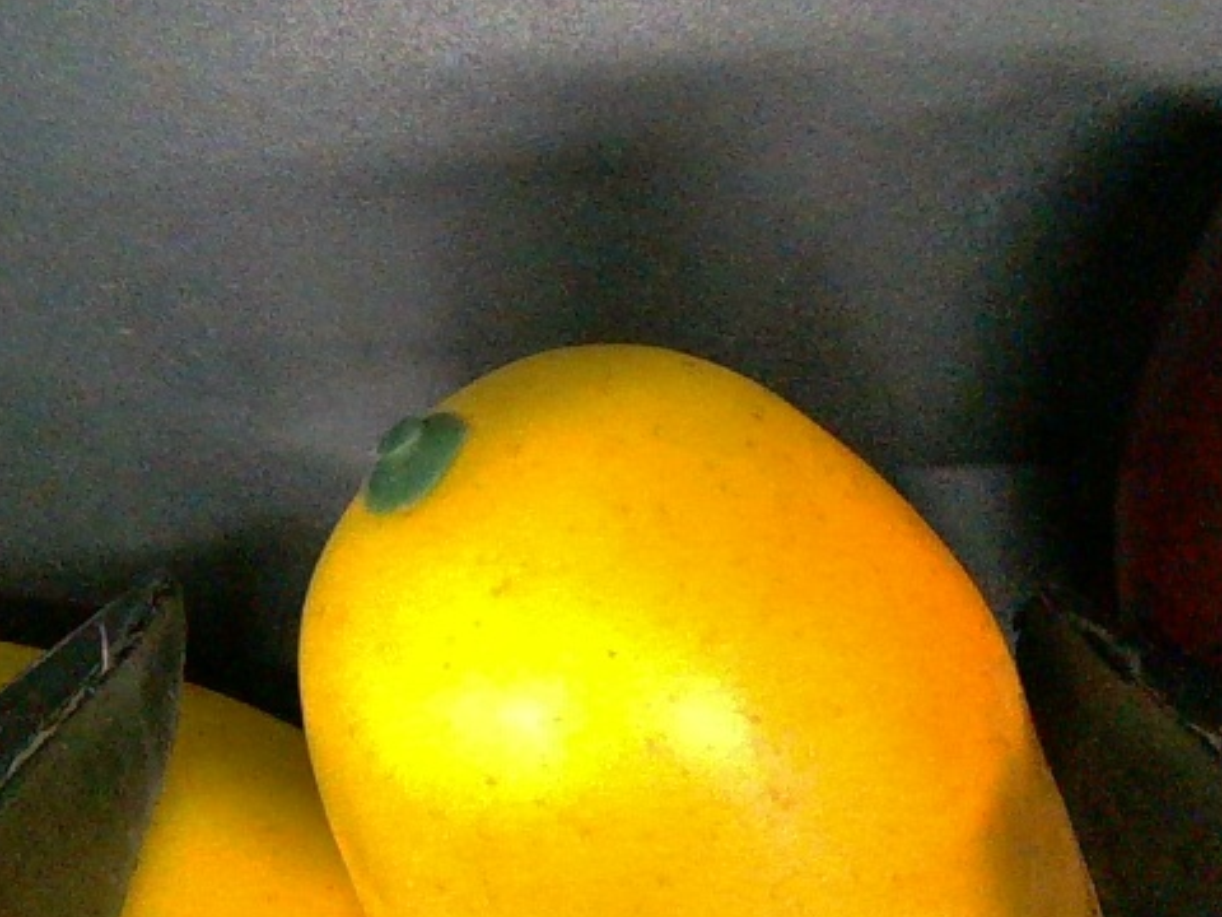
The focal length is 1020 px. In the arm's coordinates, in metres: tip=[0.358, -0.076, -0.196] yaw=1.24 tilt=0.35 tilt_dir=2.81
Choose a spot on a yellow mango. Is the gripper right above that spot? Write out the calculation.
Yellow mango: pixel (670, 711)
Spot straight below the gripper: (597, 617)
Error right in the image ~ 0.002 m
Error up in the image ~ 0.007 m (as if seen from straight overhead; perspective puts the point's pixel below the landing spot)
Image right, in the arm's axes = (cos(yaw), sin(yaw)) = (cos(1.24), sin(1.24)) = (0.325, 0.946)
Image up, in the arm's axes = (-sin(yaw), cos(yaw)) = (-0.946, 0.325)
Move = error right * image right + error up * image up = 0.002 * (0.325, 0.946) + 0.007 * (-0.946, 0.325) = (-0.006, 0.004) m
Goal = tip + move = (0.358, -0.076) + (-0.006, 0.004) = (0.352, -0.072) m
Length of the move = sqrt((-0.006)**2 + 0.004**2) = 0.007 m
Lined up (within 0.02 m)? 0.007 < 0.02, so yes
